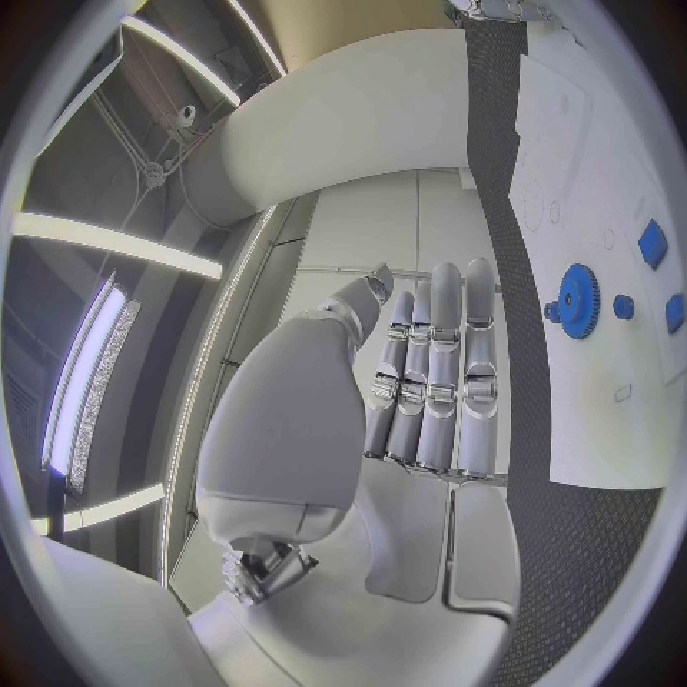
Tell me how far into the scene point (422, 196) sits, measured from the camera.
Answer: ~1.25 metres
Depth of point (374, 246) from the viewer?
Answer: ~1.23 metres
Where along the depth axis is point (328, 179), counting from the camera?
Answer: ~1.25 metres
